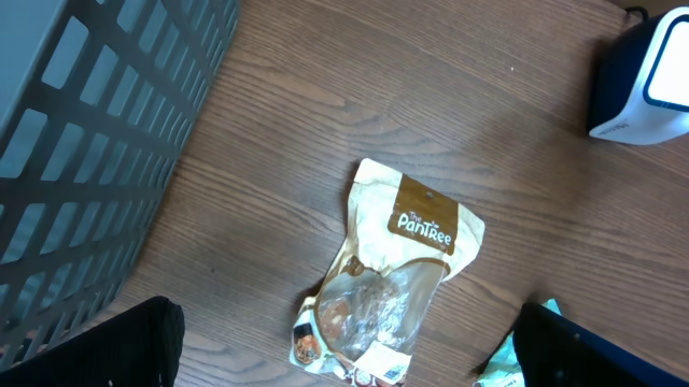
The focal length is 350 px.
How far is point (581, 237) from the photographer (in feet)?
1.339

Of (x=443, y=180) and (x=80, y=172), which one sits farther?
(x=443, y=180)

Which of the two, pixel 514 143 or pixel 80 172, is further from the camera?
pixel 514 143

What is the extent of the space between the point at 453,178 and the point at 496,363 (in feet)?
0.686

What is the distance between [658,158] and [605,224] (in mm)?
110

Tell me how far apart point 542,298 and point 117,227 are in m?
0.429

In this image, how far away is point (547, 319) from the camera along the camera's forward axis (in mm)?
82

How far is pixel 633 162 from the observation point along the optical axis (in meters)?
0.421

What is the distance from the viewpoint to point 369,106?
383mm

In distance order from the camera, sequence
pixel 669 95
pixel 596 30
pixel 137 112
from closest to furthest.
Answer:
1. pixel 137 112
2. pixel 669 95
3. pixel 596 30

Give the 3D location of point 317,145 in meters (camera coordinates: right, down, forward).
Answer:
(-0.031, -0.052, 0.374)

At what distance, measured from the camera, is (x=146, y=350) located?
0.272 feet

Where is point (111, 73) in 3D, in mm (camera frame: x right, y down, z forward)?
(-113, -58, 166)

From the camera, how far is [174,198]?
0.353 metres

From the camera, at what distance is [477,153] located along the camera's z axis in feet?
1.300

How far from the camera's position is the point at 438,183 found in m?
0.389

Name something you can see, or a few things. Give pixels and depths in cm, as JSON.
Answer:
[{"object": "scanner", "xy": [646, 74], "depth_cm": 34.7}]

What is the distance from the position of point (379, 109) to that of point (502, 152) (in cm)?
15.0
